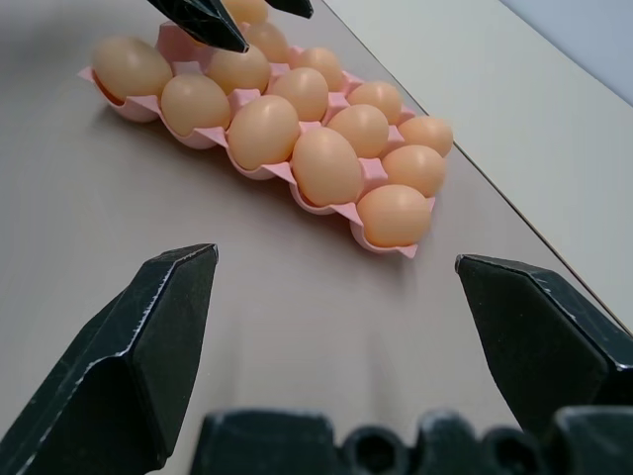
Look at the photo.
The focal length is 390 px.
Give the pixel coordinates of a carton.
407,250

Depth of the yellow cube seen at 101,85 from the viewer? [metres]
Not in the image

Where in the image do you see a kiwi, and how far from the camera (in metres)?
No kiwi visible

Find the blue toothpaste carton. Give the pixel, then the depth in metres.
No blue toothpaste carton visible

